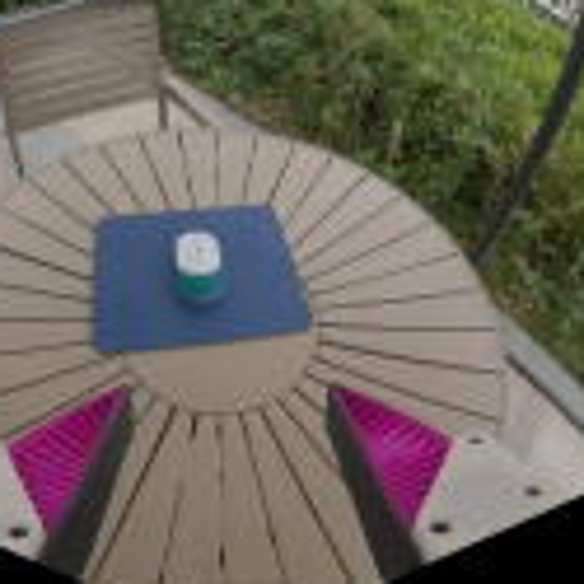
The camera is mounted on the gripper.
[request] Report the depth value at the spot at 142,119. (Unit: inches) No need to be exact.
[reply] That's 74 inches.
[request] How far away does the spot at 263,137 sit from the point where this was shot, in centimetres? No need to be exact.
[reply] Depth: 71 centimetres.
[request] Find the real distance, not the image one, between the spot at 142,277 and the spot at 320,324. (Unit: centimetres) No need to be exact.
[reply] Straight line: 22 centimetres.
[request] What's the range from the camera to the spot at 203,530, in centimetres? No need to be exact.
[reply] Its depth is about 33 centimetres.
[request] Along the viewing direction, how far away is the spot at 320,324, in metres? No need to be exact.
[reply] Maybe 0.50 metres.
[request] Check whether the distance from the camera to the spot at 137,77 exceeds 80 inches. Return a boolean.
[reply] False
